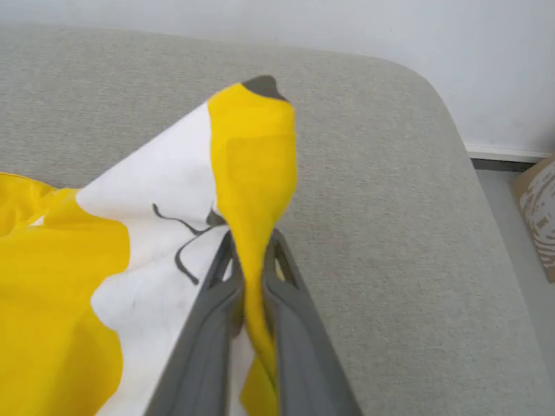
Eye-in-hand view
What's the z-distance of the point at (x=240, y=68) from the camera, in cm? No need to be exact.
It's 32 centimeters away.
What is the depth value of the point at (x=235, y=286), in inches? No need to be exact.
The camera is 3 inches from the point at (x=235, y=286).
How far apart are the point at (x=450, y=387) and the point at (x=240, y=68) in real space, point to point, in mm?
Around 310 millimeters.
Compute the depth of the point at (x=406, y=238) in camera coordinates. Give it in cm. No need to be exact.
Around 27 centimeters.
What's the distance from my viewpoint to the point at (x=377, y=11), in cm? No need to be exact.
It's roughly 45 centimeters from the lens.
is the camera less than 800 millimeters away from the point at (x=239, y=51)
Yes.
